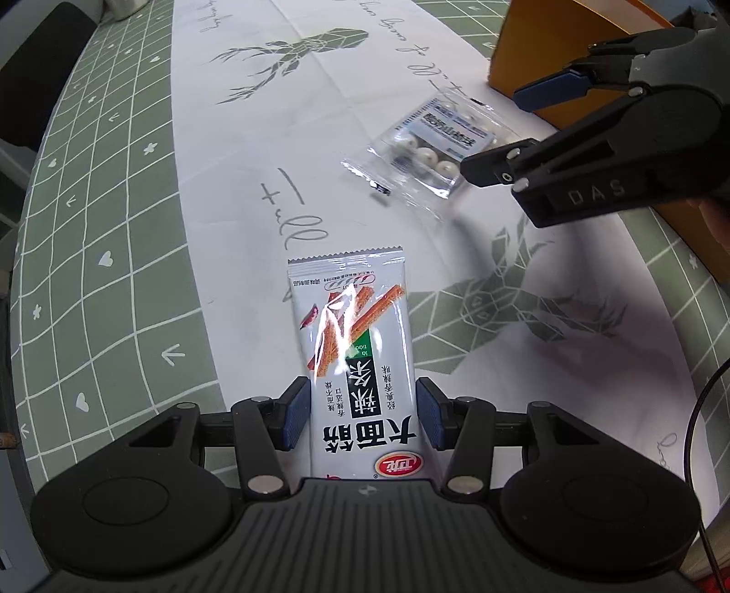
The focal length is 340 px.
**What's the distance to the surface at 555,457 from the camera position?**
6.2 centimeters

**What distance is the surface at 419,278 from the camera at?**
19.1 centimeters

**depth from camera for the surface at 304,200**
20.6 centimeters

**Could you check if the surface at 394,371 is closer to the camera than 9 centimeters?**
Nope

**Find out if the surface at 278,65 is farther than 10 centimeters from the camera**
Yep

